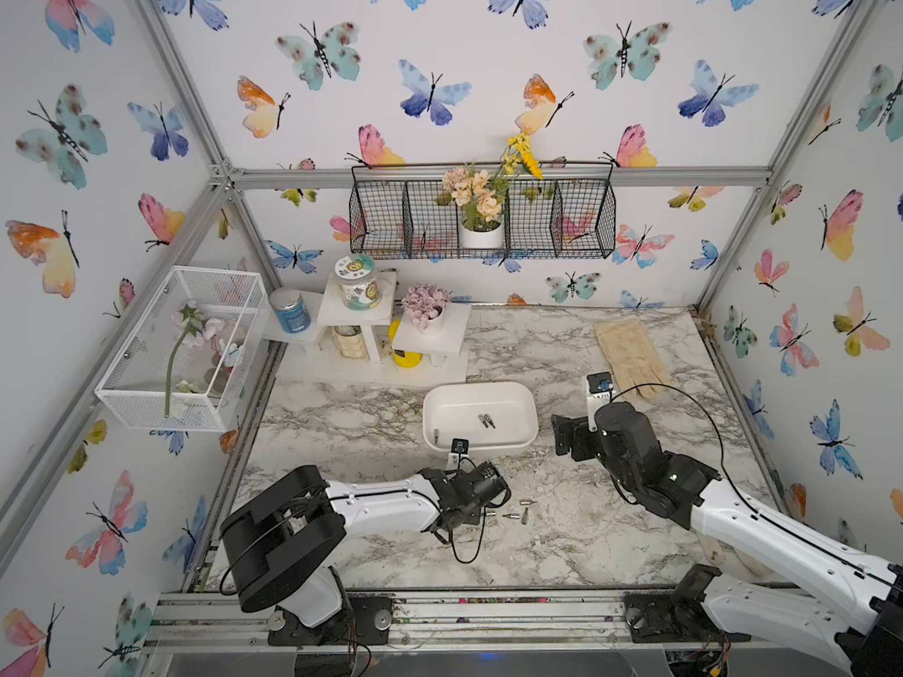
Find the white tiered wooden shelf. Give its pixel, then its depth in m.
(377, 346), 1.051 m
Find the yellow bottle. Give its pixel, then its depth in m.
(404, 358), 1.051 m
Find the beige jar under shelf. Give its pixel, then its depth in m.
(349, 340), 1.049 m
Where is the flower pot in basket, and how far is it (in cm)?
(477, 198), 82.5 cm
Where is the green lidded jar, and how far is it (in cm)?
(359, 289), 86.6 cm
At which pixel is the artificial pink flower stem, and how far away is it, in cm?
(190, 321), 75.8 cm
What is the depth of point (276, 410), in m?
1.029
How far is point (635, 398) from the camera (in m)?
1.043
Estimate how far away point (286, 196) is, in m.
1.008
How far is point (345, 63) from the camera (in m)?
0.811
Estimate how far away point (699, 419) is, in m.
1.011
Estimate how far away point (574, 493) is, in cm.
90.4
